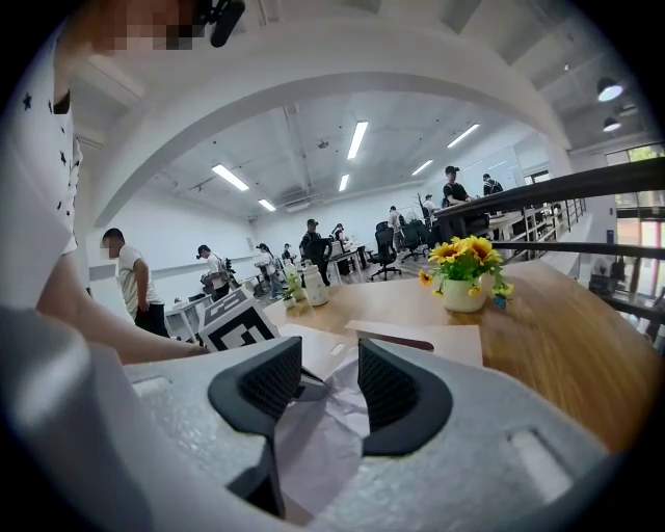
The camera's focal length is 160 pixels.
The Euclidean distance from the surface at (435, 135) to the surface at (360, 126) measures 3.58 meters.
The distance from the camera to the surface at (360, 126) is 2.20 meters.
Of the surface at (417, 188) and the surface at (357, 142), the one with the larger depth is the surface at (417, 188).
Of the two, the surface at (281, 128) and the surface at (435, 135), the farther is the surface at (435, 135).
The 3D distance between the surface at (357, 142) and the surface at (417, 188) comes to 4.35 meters.
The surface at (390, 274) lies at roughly 3.34 meters from the camera.
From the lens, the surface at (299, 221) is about 5.82 meters away.
